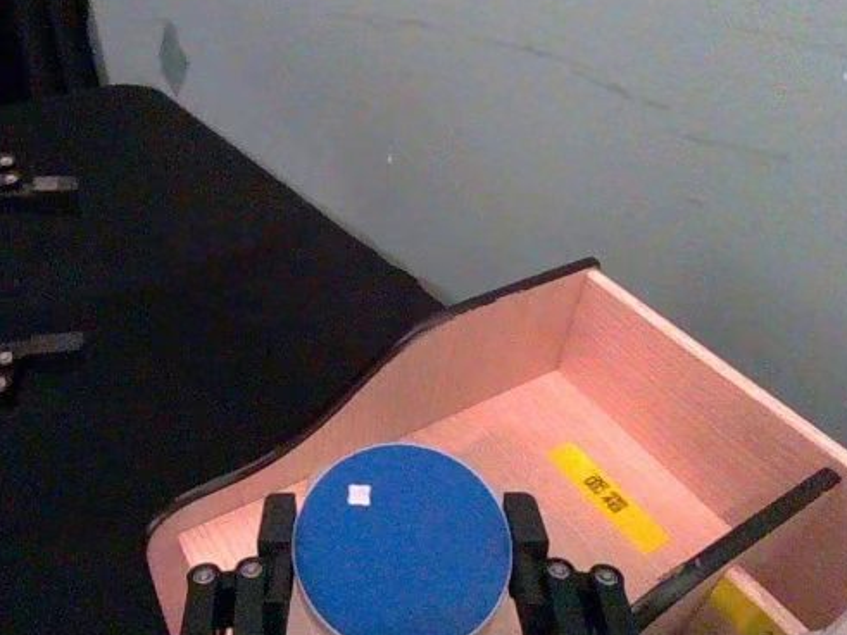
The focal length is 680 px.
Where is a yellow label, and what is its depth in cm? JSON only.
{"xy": [601, 489], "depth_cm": 25.1}
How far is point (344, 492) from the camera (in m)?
0.154
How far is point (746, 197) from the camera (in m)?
0.280
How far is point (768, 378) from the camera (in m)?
0.301
